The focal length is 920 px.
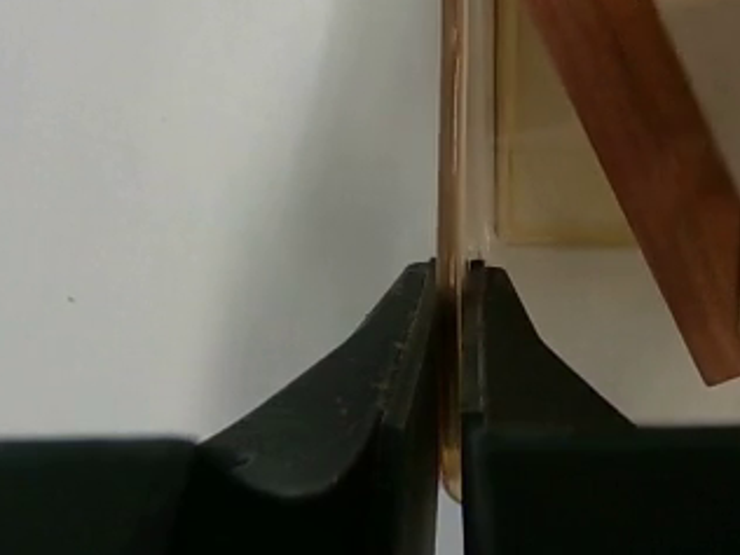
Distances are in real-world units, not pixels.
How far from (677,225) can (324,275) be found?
0.280 feet

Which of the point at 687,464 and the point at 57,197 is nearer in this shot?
the point at 687,464

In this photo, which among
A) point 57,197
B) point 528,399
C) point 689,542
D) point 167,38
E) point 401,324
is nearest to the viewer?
point 689,542

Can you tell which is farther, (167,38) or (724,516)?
(167,38)

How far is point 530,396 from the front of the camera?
0.090m

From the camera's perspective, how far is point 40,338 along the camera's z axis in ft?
0.713

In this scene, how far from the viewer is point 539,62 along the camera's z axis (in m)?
0.161

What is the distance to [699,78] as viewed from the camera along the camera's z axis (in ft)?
0.348

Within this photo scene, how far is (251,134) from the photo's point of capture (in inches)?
7.18

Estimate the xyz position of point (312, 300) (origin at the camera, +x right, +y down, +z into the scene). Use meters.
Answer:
(-0.012, 0.005, 0.202)

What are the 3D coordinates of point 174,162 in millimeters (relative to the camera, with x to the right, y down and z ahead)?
(-38, -23, 188)

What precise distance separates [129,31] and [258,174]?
36 mm

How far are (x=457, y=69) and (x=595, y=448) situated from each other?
0.458 ft

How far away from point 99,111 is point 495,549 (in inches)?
6.58

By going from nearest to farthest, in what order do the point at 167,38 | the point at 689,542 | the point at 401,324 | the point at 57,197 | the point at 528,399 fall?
the point at 689,542
the point at 528,399
the point at 401,324
the point at 167,38
the point at 57,197

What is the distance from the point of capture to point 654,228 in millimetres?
135

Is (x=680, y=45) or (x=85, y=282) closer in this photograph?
(x=680, y=45)

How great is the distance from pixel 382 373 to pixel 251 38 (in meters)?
0.093

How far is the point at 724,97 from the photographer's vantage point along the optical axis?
0.347 ft

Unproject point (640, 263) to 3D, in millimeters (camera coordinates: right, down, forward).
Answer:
(56, -3, 184)

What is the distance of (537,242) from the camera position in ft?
0.591

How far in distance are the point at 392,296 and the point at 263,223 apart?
0.070 meters

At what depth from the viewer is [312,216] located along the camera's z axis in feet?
0.626
